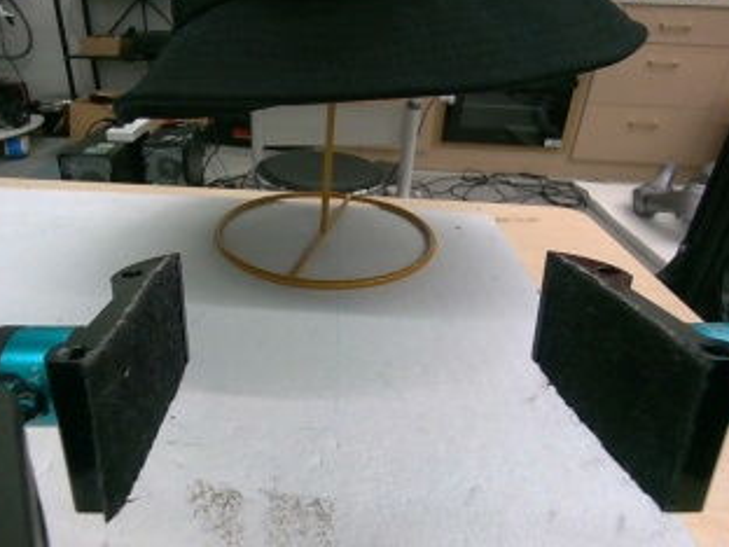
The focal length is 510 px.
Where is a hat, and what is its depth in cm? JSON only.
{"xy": [375, 40], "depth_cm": 20.4}
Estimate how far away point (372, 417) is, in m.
0.211
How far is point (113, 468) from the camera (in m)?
0.073
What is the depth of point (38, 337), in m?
0.079
